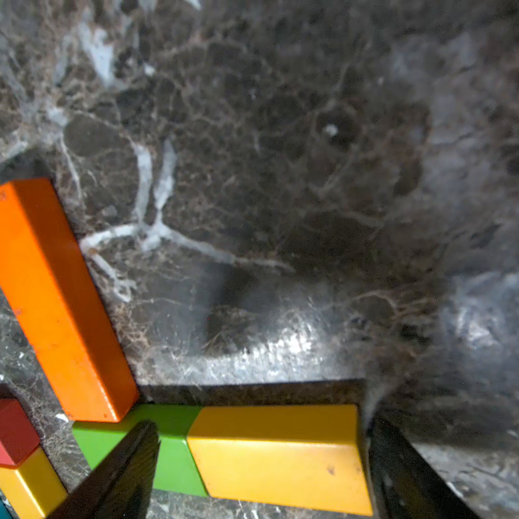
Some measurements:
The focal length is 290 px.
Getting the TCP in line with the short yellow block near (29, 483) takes 13.0cm to the left and 8.6cm down.
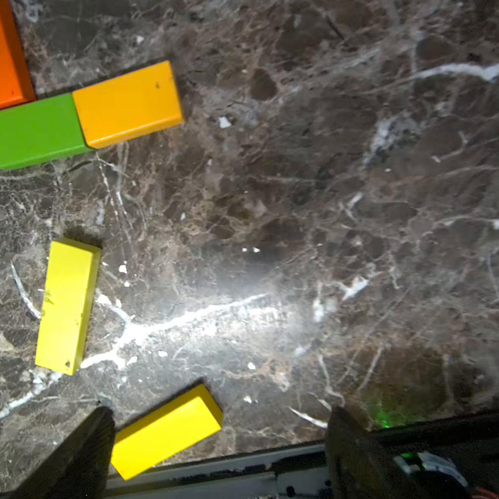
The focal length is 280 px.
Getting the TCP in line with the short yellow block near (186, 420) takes 2.4cm to the left and 10.4cm down.
